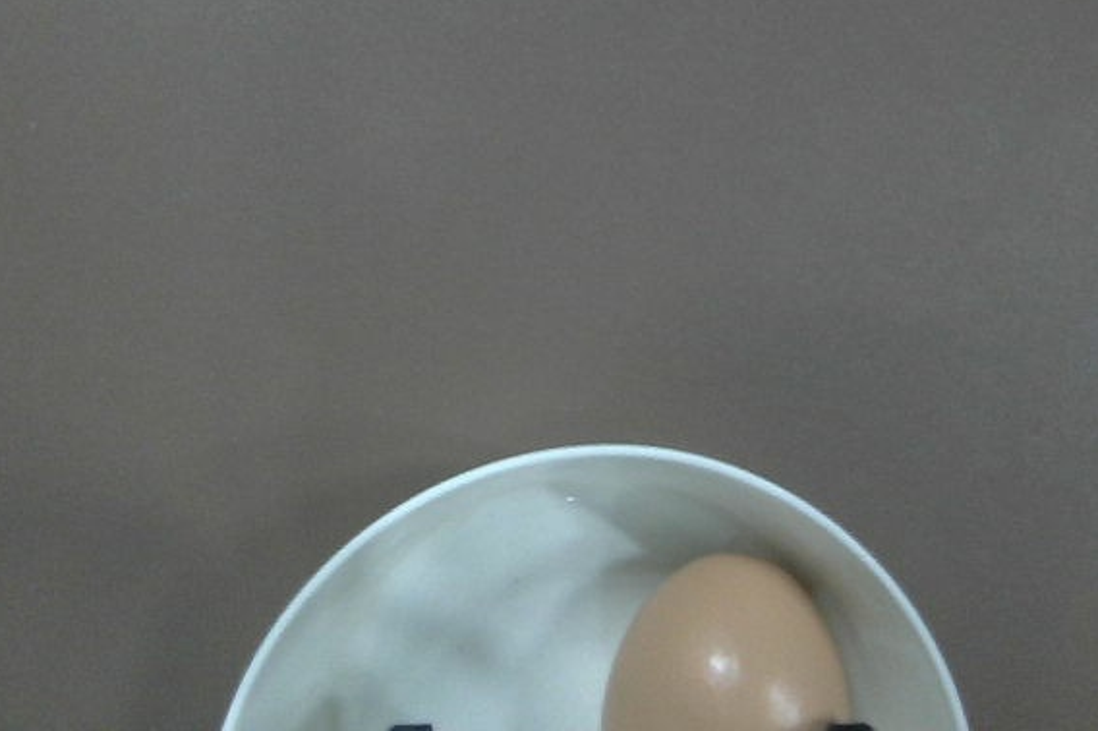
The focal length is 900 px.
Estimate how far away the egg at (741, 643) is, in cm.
15.4
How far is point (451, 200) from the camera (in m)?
0.187
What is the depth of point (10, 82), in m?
0.182
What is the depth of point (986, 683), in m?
0.188
